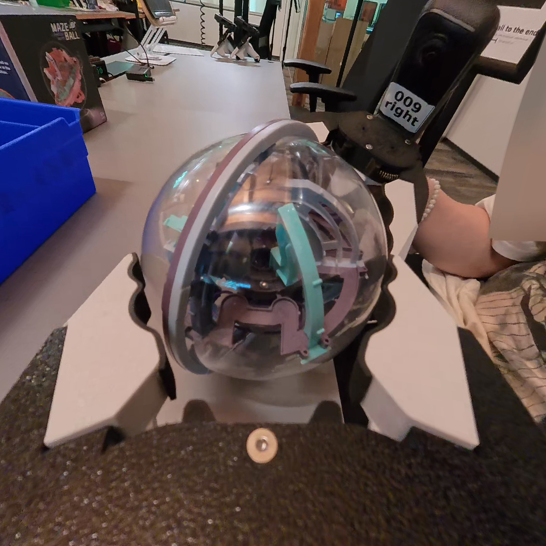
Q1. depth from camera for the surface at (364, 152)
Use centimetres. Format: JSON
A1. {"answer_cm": 21.1}

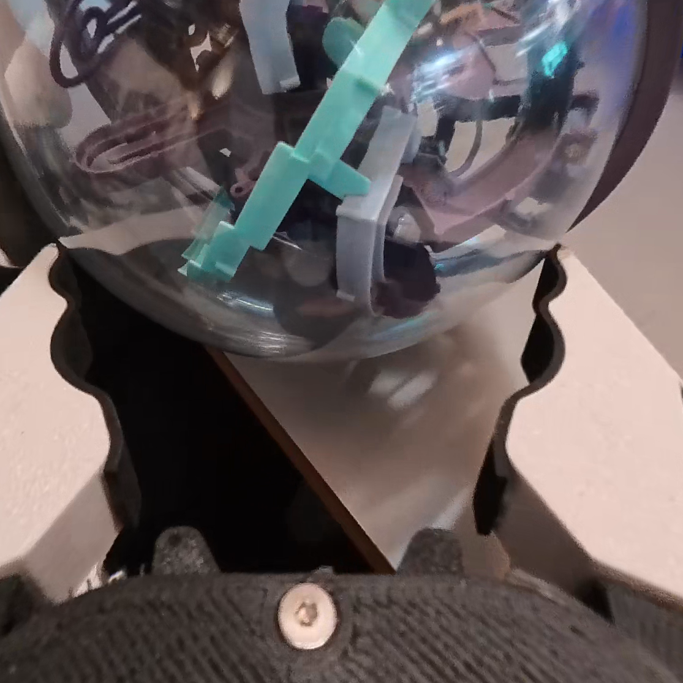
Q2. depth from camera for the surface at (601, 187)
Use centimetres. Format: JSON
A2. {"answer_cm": 11.6}

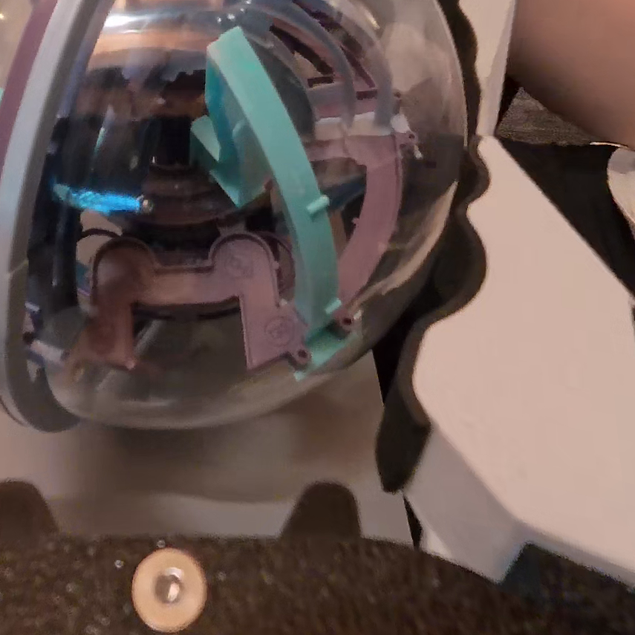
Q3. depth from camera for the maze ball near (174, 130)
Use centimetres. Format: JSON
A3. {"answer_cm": 9.8}

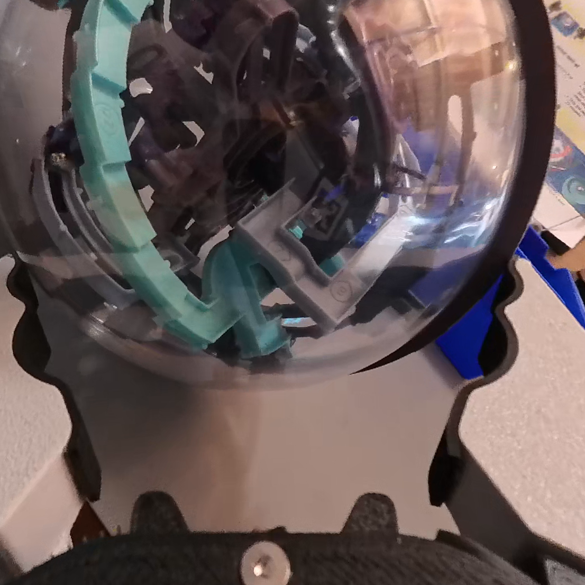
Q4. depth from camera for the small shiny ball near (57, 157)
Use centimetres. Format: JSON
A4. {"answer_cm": 9.5}

